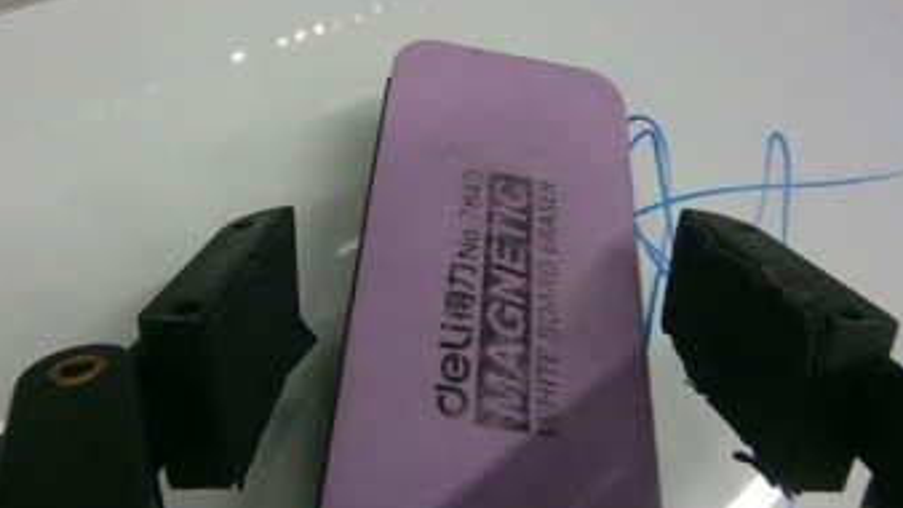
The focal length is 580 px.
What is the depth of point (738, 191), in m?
0.16
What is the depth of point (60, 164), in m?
0.13
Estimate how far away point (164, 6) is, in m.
0.15
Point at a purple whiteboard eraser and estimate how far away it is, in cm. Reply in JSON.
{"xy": [490, 453], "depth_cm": 7.9}
